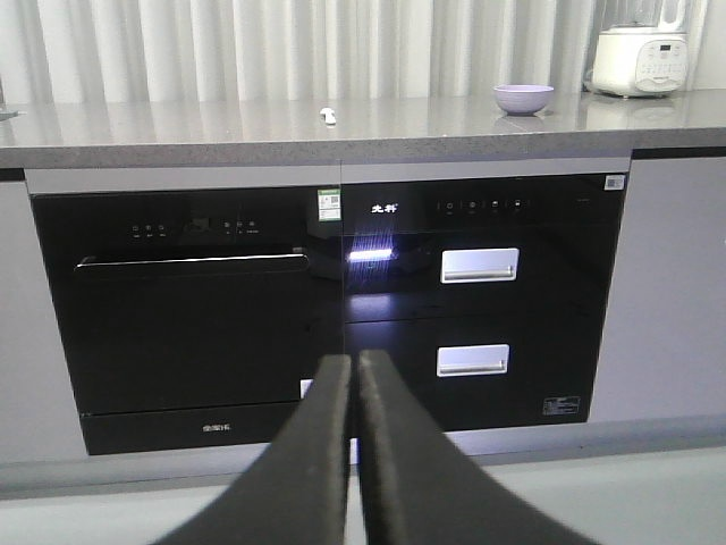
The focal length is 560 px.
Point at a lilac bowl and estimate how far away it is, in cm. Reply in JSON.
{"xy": [523, 98], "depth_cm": 125.3}
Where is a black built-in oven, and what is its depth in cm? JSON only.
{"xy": [193, 307], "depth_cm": 116.2}
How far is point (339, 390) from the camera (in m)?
0.100
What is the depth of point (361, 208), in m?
1.135
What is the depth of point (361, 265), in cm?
118.1
